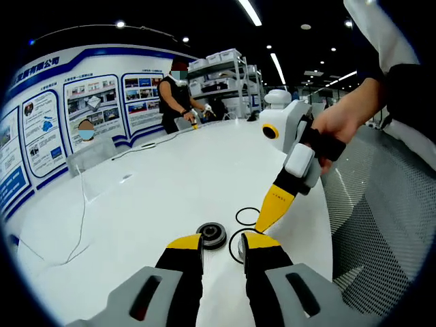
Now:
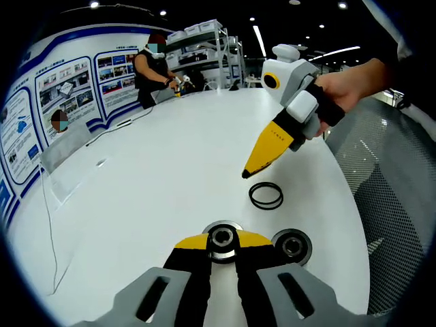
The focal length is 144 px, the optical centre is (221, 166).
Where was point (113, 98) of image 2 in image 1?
[138, 118]
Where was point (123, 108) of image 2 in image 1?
[147, 129]
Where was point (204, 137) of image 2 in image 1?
[214, 166]
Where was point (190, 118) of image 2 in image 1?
[206, 148]
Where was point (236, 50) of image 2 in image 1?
[256, 78]
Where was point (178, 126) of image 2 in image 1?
[195, 154]
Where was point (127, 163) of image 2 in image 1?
[150, 180]
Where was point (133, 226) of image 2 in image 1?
[150, 224]
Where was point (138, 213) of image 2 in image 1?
[155, 216]
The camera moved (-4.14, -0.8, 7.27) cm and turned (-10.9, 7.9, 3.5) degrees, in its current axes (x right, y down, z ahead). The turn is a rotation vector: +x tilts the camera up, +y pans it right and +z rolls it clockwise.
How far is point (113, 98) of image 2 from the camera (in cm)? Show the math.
Same point in image 1: (138, 118)
Lens distortion: too large to triangulate
Estimated depth ≈ 151.1 cm
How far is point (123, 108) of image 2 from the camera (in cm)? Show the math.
Same point in image 1: (147, 129)
Lens distortion: too large to triangulate
Estimated depth ≈ 174.1 cm
